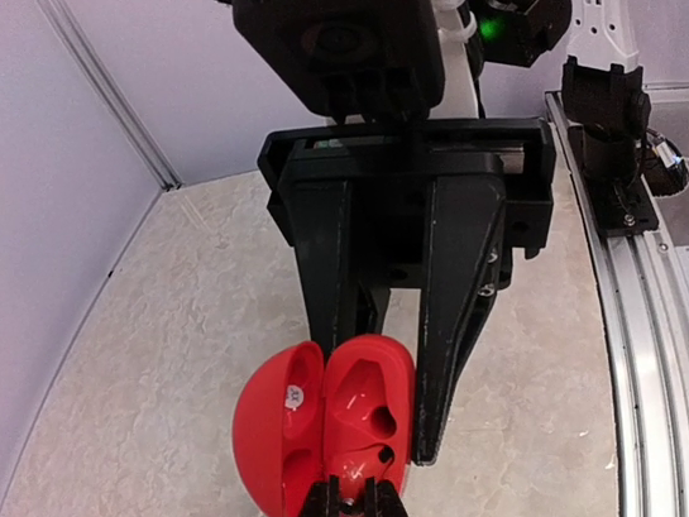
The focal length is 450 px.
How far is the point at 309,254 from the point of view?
131 mm

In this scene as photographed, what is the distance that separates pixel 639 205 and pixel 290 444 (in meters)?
0.46

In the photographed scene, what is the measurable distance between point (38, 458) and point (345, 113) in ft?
2.04

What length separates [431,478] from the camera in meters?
0.31

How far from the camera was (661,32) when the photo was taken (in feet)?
1.56

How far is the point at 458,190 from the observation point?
0.12 meters

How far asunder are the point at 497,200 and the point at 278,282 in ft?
1.40

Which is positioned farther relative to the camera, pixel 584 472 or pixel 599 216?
pixel 599 216

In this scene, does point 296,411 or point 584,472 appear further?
point 584,472

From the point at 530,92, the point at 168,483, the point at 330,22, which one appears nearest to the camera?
the point at 330,22

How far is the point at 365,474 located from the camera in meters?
0.10

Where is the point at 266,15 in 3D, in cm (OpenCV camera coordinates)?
(-1.4, -4.5, 7.4)

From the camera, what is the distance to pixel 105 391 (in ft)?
1.65

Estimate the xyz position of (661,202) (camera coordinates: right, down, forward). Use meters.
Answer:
(0.344, -0.064, 0.399)

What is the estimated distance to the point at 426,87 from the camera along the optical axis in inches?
3.79

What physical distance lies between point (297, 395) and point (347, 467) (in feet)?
0.07

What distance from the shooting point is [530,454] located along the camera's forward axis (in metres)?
0.29

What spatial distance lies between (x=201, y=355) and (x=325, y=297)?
16.08 inches

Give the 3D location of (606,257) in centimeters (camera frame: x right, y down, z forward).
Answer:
(25.7, -0.3, 38.9)

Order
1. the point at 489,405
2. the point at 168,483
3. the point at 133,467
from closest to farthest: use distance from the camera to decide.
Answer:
the point at 489,405 → the point at 168,483 → the point at 133,467

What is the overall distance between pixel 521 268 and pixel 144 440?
0.44 metres

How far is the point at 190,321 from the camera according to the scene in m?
0.54

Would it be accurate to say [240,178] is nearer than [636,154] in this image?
No
